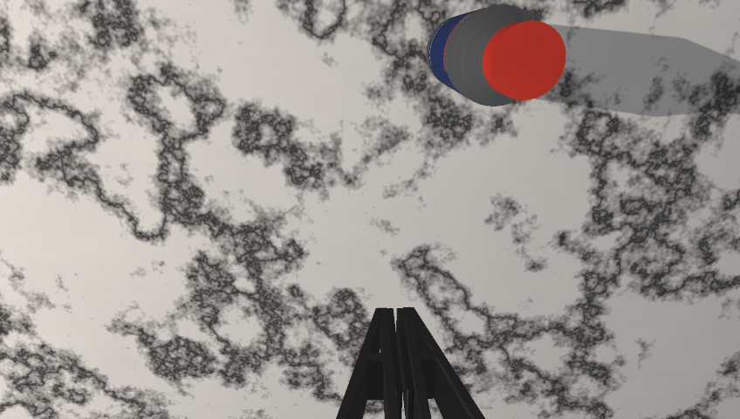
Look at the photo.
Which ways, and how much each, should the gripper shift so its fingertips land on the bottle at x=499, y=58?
Right by 4.4 centimeters, up by 7.8 centimeters and forward by 6.3 centimeters.
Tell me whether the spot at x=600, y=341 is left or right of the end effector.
Right.
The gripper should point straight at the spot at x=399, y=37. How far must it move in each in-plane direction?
Right by 1.7 centimeters and up by 7.8 centimeters.
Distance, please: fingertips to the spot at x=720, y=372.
42.3 centimeters.
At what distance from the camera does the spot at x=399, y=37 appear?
31.4 centimeters.
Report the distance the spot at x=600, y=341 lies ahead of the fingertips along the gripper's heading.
19.2 centimeters.
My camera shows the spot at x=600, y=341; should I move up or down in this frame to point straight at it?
Down.
